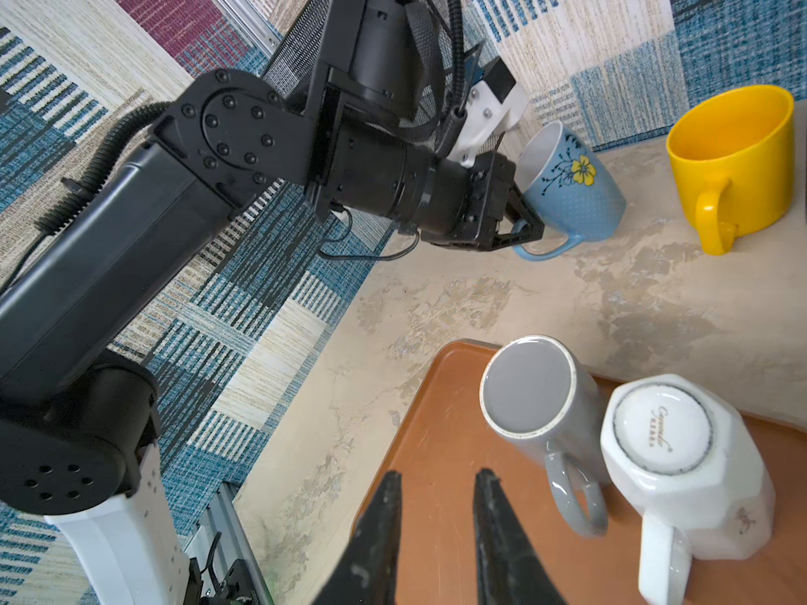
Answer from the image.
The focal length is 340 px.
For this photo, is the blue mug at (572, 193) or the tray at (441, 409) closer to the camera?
blue mug
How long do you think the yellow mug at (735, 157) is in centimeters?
11.8
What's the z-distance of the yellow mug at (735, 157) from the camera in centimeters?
25.9
